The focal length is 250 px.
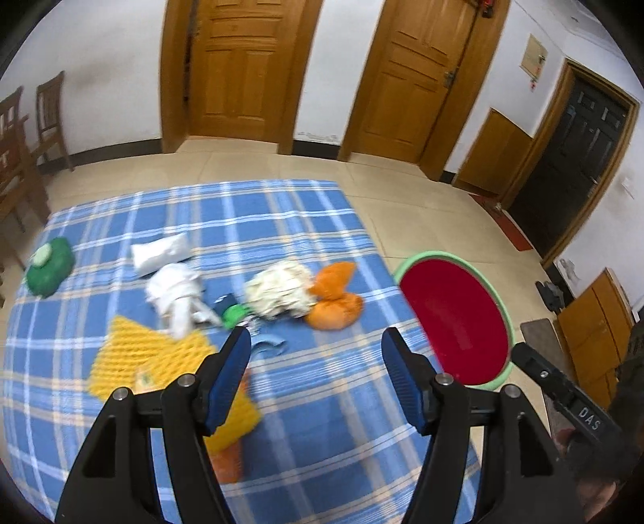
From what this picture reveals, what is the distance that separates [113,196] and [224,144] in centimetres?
91.9

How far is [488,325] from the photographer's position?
371 mm

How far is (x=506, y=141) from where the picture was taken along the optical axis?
1.599 meters

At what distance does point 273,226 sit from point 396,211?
4.256 ft

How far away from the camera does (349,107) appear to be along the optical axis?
1441 millimetres

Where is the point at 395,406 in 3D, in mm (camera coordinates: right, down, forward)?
(73, 132, 201)

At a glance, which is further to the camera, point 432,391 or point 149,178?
point 149,178

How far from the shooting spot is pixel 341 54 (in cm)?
112.5

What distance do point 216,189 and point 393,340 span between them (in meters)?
0.360

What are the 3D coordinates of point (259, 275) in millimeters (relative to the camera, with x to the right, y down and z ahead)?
(-54, 8, 218)

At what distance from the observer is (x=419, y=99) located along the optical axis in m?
1.606

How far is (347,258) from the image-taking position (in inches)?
12.41

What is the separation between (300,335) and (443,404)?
18.4 centimetres

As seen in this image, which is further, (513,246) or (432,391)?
(513,246)

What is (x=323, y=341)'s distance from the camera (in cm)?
23.5

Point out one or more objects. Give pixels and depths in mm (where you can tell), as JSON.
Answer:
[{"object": "yellow mesh net", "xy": [137, 355]}, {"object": "cream crumpled wad", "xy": [282, 288], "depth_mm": 211}, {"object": "green pouch", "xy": [50, 268]}, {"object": "tablecloth", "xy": [314, 226], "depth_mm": 342}]

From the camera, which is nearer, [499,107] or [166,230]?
[166,230]

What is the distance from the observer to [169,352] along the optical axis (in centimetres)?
14.7
